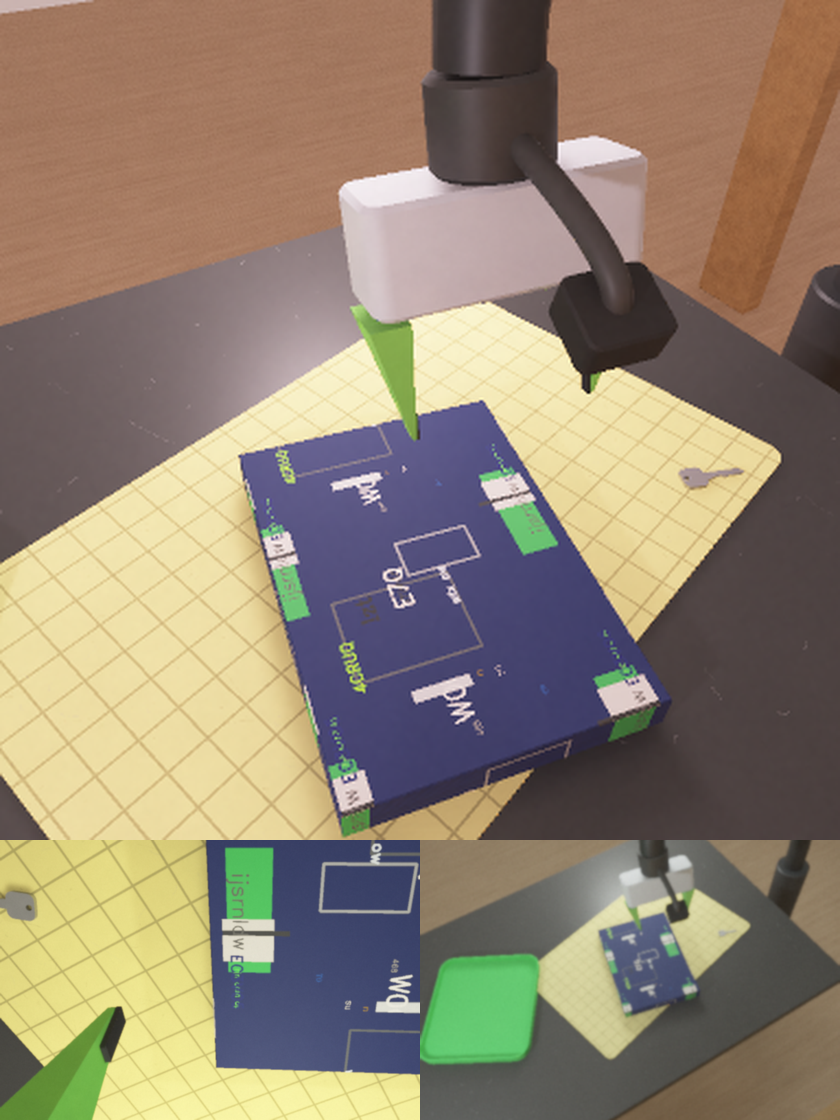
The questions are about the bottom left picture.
The arm's lateral step to align the jaws with the key is 15.5cm left.
Counting only the direction the gripper points, the key is ahead of the jaw tips by 10.8cm.
